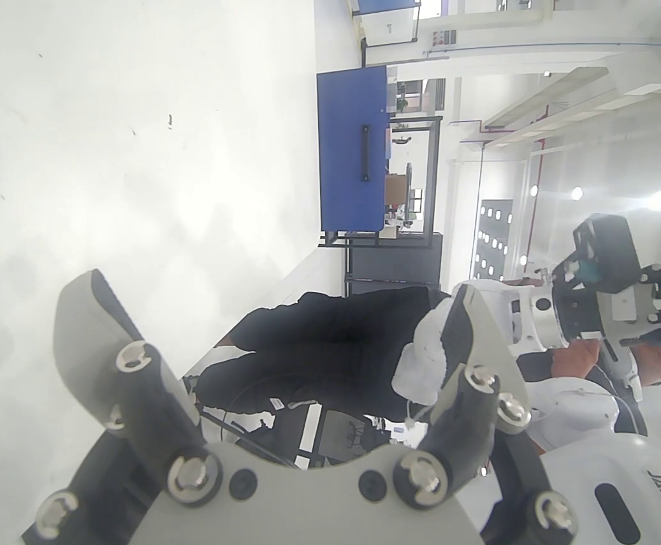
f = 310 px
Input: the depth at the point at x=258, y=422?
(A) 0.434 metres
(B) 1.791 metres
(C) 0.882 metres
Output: B
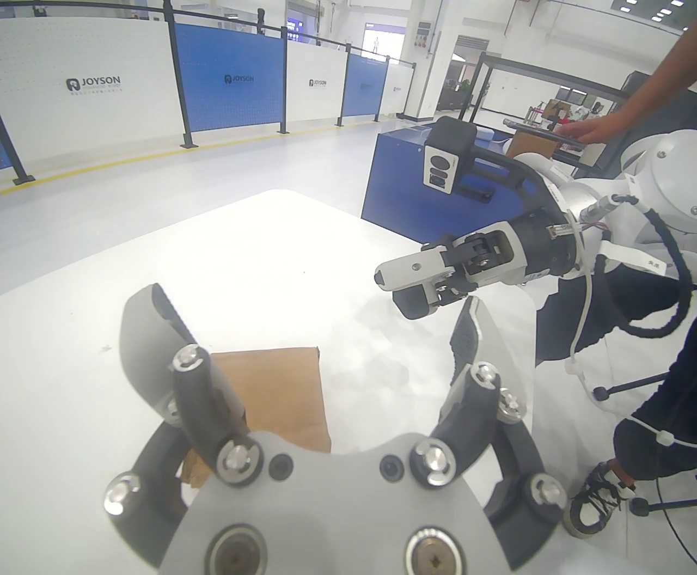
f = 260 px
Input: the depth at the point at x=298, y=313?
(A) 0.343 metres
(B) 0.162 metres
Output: A
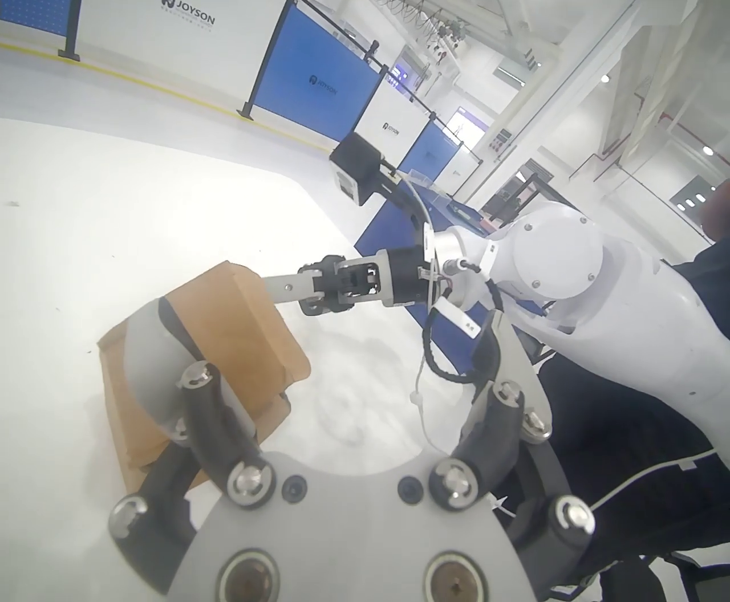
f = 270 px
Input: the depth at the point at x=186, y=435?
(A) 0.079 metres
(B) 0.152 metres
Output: A
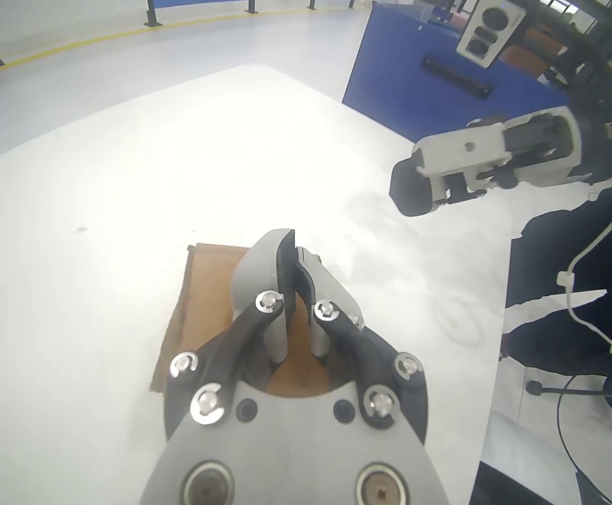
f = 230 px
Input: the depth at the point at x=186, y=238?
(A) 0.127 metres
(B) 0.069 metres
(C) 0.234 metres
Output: C
